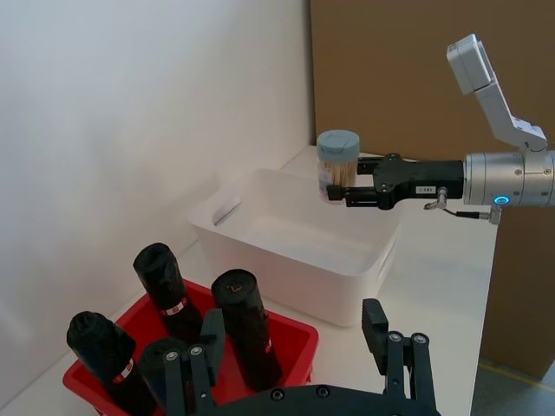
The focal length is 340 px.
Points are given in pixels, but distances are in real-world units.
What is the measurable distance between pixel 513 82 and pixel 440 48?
158mm

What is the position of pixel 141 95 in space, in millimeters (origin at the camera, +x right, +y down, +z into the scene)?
(-201, -158, 498)

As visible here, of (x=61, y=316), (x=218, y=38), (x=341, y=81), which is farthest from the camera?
(x=341, y=81)

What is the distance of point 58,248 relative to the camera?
43.4cm

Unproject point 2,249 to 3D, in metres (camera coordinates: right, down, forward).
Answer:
(-0.312, 0.052, 0.381)

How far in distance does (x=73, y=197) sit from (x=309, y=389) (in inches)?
16.96

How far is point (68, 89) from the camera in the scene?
0.41m

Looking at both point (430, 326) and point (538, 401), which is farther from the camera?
point (538, 401)

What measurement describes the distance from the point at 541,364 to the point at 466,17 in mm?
950

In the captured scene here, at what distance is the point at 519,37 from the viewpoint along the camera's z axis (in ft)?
2.08

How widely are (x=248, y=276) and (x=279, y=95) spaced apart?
56.8 cm

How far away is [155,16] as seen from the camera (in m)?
0.49

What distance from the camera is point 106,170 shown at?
0.47 m

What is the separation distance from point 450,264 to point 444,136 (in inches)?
14.22

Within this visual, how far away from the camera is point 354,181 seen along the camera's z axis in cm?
42.5

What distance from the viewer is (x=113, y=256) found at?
1.661ft

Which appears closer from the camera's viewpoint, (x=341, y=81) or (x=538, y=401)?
(x=341, y=81)

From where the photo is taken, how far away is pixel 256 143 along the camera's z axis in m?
0.77

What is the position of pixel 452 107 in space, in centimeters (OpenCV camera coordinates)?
(38.2, -21.2, 74.8)

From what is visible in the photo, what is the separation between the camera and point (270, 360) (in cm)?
37.6

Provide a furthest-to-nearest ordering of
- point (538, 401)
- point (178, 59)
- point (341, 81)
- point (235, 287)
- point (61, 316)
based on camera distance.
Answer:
1. point (538, 401)
2. point (341, 81)
3. point (178, 59)
4. point (61, 316)
5. point (235, 287)

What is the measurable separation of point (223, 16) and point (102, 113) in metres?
0.29

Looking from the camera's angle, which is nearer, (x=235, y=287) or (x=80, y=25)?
(x=235, y=287)
